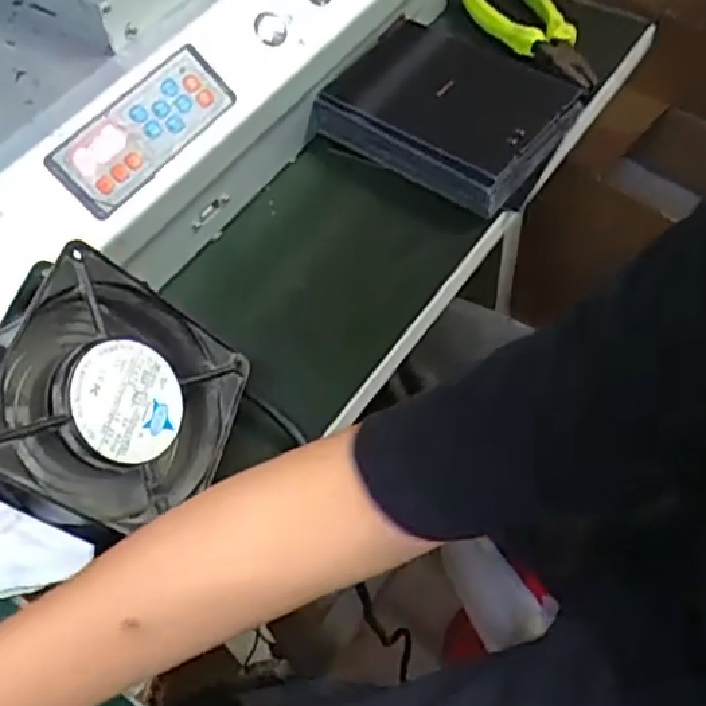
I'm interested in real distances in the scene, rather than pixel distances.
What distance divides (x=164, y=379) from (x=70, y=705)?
0.156 metres

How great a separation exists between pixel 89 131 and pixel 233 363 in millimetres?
145

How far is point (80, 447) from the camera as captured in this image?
0.363 meters

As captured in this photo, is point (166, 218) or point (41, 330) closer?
point (41, 330)

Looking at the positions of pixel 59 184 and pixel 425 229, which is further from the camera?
pixel 425 229

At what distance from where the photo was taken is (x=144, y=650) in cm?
31.0

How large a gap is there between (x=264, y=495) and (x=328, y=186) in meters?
0.281

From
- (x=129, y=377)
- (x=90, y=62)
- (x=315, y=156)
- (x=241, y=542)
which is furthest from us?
(x=315, y=156)

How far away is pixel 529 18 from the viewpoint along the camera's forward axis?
2.002 feet

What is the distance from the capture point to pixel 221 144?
0.471m

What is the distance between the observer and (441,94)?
527 millimetres

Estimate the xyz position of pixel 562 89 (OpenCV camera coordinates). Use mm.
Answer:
(141, -177, 532)

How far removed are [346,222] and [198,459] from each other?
19.8 centimetres

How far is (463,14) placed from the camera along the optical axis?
1.983 ft

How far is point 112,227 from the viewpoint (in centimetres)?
43.3

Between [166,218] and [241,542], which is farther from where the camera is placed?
[166,218]

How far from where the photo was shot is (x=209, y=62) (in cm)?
46.6

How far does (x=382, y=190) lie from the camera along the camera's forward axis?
537mm

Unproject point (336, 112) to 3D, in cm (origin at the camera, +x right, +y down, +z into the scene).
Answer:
(-1.1, -16.4, 54.0)

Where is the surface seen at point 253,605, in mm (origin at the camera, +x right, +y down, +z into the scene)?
(-41, 104, 324)

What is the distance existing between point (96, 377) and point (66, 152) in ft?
0.422

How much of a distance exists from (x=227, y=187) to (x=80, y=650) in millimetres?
309

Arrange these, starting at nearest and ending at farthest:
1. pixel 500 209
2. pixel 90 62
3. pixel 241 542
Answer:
pixel 241 542 < pixel 90 62 < pixel 500 209
